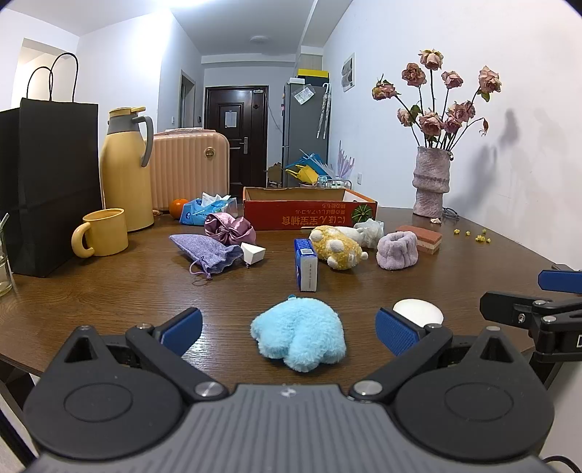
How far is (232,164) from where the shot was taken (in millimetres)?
4907

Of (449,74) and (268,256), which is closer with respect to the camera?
(268,256)

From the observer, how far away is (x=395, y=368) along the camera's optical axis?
0.068 metres

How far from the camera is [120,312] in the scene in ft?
0.964

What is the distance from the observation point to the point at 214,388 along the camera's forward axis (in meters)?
0.060

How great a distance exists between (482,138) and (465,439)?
3.551 feet

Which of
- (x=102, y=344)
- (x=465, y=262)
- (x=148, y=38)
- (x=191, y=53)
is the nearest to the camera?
(x=102, y=344)

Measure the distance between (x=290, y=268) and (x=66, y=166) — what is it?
49.4cm

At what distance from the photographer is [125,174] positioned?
1.803ft

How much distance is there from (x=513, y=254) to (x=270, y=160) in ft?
15.700

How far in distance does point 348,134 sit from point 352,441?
2691 millimetres

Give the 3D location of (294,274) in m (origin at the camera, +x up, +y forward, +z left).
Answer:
(-0.049, 0.425, -0.008)

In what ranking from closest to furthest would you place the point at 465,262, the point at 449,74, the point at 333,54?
the point at 465,262 → the point at 449,74 → the point at 333,54

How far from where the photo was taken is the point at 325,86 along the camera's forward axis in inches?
117.72

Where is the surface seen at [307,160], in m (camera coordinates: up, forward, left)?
(0.917, 2.934, -0.192)

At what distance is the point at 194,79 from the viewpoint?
3.707 m

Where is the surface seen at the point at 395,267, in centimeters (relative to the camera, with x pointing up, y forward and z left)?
(-4.3, 44.4, -18.2)

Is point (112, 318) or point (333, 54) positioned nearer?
point (112, 318)

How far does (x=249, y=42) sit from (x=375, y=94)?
13.137 ft

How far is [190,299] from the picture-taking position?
34.2cm

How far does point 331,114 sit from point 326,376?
3285 millimetres

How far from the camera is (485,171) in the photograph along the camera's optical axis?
0.774m
